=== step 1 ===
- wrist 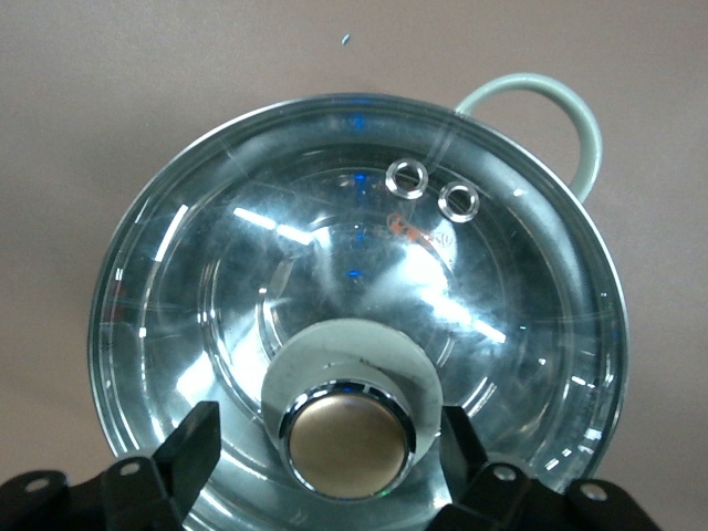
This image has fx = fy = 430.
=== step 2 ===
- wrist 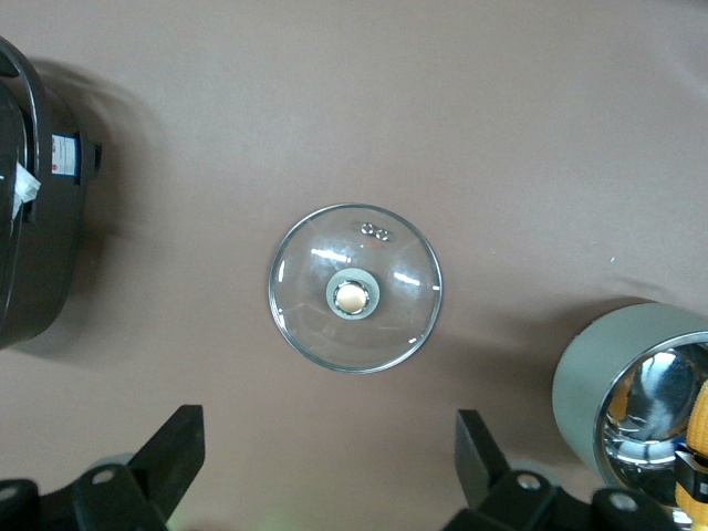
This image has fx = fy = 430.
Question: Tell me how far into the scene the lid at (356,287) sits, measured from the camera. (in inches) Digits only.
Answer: 21.5

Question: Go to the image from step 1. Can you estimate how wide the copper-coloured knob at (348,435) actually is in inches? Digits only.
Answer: 1.4

